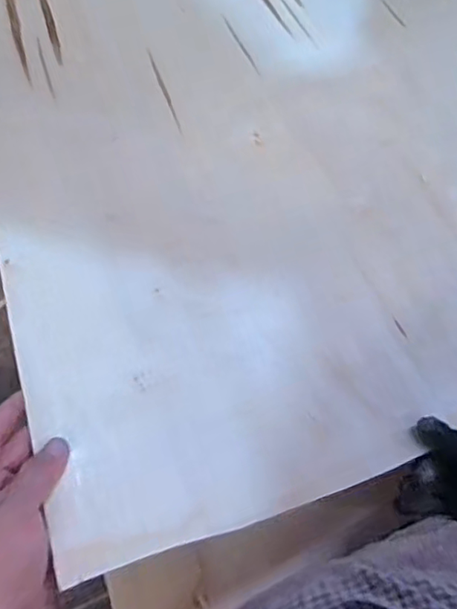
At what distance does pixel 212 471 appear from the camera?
1.422 ft

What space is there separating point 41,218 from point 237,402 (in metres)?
0.282

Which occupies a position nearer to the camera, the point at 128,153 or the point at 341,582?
the point at 341,582

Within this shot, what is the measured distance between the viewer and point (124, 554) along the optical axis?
14.44 inches

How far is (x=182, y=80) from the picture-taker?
0.768 m

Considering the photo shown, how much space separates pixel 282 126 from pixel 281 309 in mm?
298

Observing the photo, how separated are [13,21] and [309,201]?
56.4 cm

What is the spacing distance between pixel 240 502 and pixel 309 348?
175mm

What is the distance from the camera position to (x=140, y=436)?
431mm

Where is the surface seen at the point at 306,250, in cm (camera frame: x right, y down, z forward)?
(9.5, -6.8, 62.5)

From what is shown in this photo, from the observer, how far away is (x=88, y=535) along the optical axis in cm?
36.6

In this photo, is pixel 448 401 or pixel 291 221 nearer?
pixel 448 401

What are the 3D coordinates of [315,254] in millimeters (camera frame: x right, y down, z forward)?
(105, -62, 620)

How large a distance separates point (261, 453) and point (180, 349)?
0.116 metres

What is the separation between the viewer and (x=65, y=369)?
447 mm

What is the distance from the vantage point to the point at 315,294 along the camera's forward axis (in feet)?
1.932

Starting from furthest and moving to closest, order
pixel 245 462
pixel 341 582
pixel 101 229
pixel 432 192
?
pixel 432 192 > pixel 101 229 > pixel 245 462 > pixel 341 582

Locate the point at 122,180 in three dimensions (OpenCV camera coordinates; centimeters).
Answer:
(-12.7, -15.7, 65.8)

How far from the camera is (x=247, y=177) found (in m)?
0.686

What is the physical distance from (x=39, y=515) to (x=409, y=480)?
1.010 feet

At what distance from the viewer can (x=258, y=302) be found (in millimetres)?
573

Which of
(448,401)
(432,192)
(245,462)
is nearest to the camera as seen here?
(245,462)

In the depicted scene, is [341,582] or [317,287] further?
[317,287]
